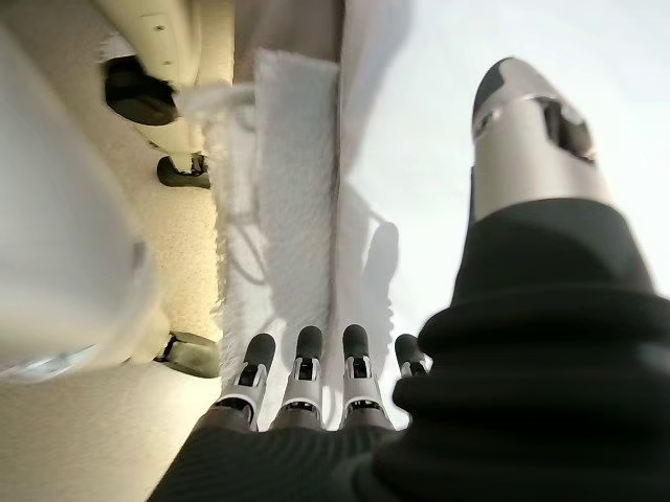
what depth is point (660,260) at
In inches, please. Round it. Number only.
9
